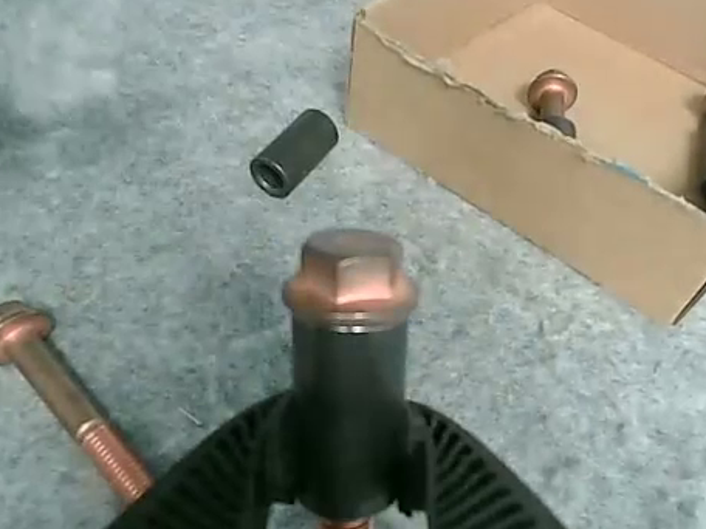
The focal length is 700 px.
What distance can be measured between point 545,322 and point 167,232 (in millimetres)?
131

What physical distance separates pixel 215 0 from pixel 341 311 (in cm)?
27.8

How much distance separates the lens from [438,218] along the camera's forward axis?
25.8 cm

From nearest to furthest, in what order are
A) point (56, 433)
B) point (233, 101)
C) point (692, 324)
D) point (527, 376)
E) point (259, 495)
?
point (259, 495) < point (56, 433) < point (527, 376) < point (692, 324) < point (233, 101)

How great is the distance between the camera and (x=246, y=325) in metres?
0.220

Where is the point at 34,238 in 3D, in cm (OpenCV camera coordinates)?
(-10.3, -0.8, 23.4)

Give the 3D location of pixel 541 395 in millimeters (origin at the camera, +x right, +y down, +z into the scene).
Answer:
(58, 41, 213)

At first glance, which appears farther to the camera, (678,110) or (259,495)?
(678,110)

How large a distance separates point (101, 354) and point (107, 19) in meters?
0.176

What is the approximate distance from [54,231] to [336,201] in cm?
9.6

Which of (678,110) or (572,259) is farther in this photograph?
(678,110)

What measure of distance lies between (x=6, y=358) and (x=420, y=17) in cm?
19.4

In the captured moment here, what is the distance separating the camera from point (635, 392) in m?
0.217

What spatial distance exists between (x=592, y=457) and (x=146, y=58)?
0.772ft

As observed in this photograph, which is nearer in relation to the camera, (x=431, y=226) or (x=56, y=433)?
(x=56, y=433)

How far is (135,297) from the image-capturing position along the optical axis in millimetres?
223

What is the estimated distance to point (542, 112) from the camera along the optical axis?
11.29 inches

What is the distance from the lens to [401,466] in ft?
0.379

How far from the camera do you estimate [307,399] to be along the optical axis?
10.8 cm

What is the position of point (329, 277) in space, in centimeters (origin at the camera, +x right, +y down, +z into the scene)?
(-0.3, 0.2, 9.7)

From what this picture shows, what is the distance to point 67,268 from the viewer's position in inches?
8.96

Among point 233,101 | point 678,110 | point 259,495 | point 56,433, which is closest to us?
point 259,495

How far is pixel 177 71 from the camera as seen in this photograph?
0.976 ft
